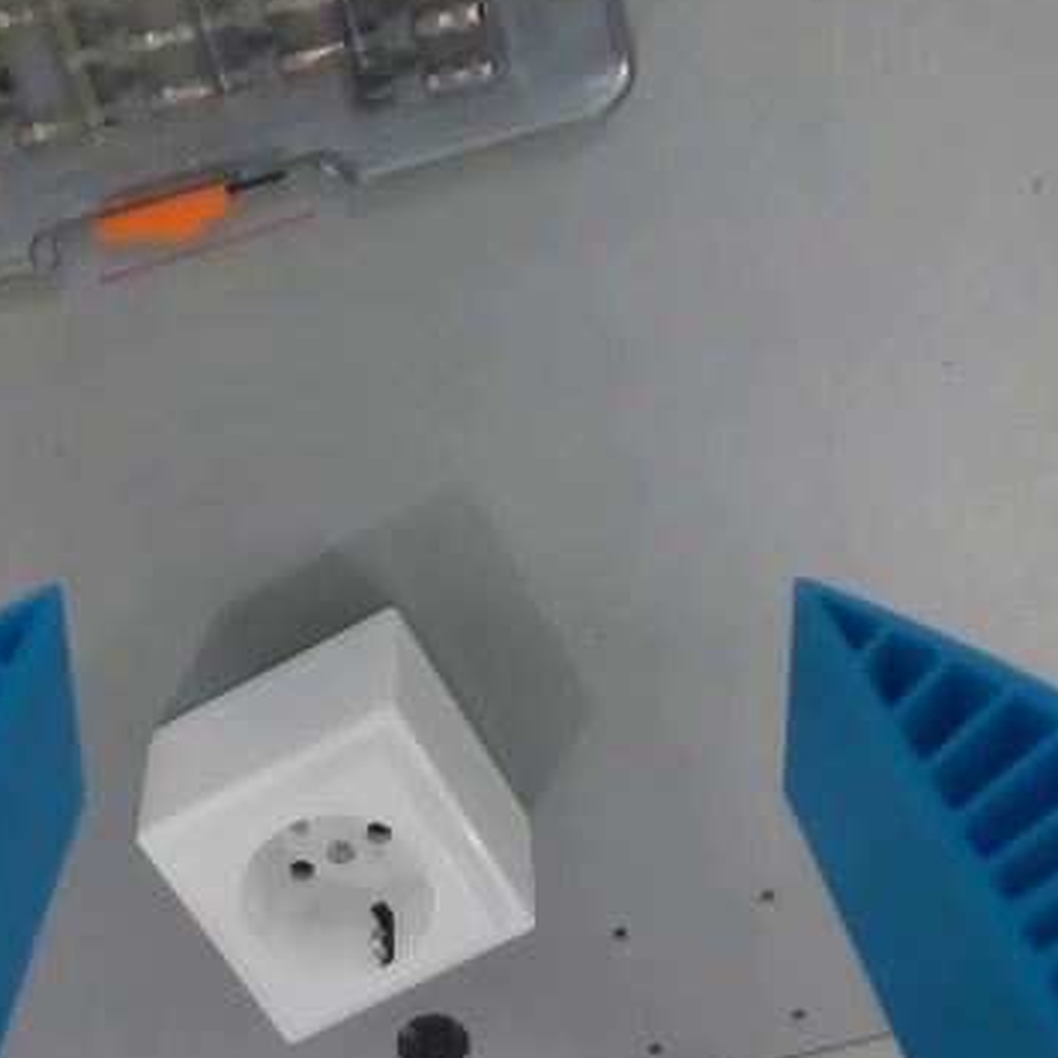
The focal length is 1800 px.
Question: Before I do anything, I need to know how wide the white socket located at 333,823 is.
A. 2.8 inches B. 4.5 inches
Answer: A. 2.8 inches

